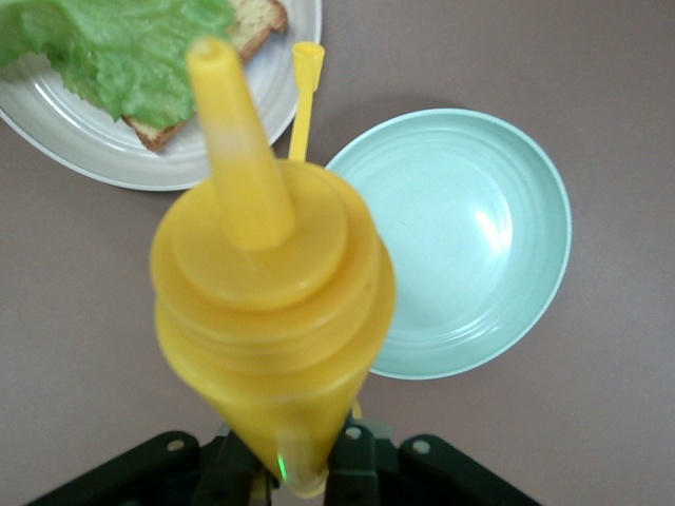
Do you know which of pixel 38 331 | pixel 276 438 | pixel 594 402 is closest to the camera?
pixel 276 438

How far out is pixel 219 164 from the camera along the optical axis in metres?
0.054

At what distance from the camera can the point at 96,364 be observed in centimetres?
31.5

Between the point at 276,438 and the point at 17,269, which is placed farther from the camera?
the point at 17,269

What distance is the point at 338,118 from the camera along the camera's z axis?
27.0 centimetres

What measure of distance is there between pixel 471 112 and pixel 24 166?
288mm

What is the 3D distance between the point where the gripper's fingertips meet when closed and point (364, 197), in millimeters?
158

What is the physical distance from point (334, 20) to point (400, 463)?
0.247 m

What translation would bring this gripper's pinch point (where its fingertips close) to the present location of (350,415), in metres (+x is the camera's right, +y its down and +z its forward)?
(0.014, -0.009, -0.036)

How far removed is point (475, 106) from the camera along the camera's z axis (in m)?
0.278

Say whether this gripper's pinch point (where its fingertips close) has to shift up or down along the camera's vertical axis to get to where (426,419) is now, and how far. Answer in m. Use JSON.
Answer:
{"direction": "down", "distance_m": 0.088}

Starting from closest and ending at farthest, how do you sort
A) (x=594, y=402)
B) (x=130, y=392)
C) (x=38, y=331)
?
(x=38, y=331) < (x=130, y=392) < (x=594, y=402)

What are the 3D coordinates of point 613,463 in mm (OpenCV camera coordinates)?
(274, 210, 406)

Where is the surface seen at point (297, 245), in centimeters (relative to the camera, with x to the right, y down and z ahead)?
(-0.6, -0.1, 6.1)

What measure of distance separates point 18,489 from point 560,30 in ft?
1.809

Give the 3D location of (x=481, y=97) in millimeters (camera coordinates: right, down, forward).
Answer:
(96, -107, 276)

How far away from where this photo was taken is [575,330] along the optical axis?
34.8 centimetres

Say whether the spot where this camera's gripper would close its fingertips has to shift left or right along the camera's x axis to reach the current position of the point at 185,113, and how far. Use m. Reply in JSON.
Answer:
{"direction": "left", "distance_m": 0.079}

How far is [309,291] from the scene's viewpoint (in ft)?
0.193

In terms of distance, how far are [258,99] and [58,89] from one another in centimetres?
12.0

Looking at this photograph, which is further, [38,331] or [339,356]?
[38,331]

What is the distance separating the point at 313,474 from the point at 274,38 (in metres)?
0.232

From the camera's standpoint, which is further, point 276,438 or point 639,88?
point 639,88

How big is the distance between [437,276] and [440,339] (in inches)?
2.07

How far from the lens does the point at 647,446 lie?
403 millimetres

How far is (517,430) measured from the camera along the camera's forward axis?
0.380 meters

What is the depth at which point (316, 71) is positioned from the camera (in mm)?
161
